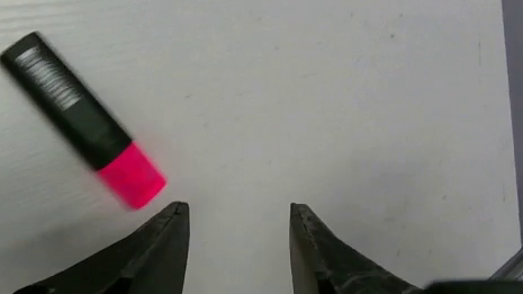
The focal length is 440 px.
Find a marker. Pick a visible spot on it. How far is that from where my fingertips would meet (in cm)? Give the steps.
Where the fingertips would meet: pixel (237, 212), depth ≈ 14.9 cm
Marker: pixel (30, 62), depth ≈ 21.2 cm
Forward = object depth - fingertip depth = 21.2 - 14.9 = 6.3 cm
Right of the fingertips ≈ -10.2 cm
Down from the fingertips ≈ -6.5 cm
Distance = sqrt(forward^2 + right^2 + down^2) = sqrt(6.3^2 + (-10.2)^2 + (-6.5)^2) = 13.6 cm
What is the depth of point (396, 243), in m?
0.400
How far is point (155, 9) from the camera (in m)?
0.255
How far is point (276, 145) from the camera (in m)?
0.312
